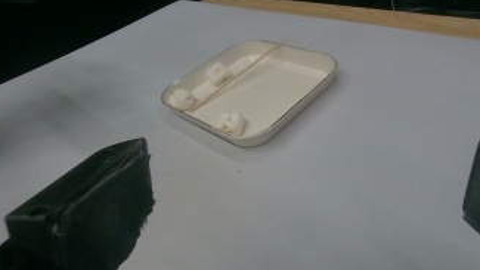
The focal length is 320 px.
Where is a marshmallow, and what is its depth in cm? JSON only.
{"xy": [232, 121], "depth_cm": 29.1}
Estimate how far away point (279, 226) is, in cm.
21.9
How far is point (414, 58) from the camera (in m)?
0.34
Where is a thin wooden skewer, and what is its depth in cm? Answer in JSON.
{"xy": [213, 96], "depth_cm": 35.4}
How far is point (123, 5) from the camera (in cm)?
94.9
